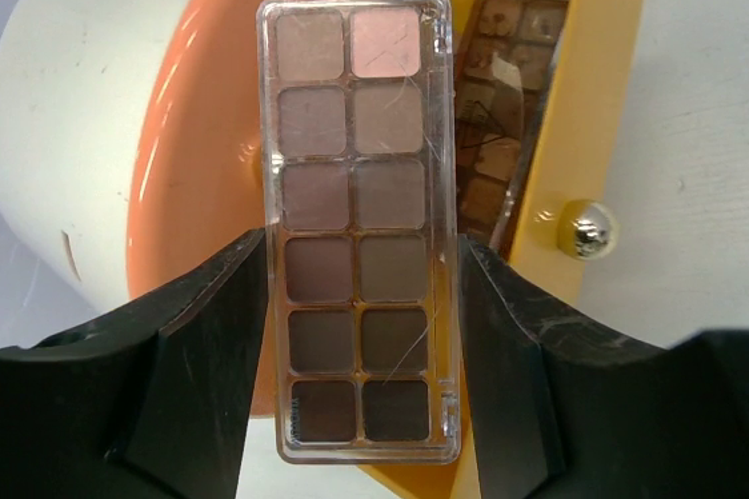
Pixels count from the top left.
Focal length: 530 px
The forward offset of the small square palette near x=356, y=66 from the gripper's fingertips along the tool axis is 31 millimetres.
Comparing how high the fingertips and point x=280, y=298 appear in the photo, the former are higher.
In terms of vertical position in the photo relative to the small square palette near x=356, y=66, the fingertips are further down.
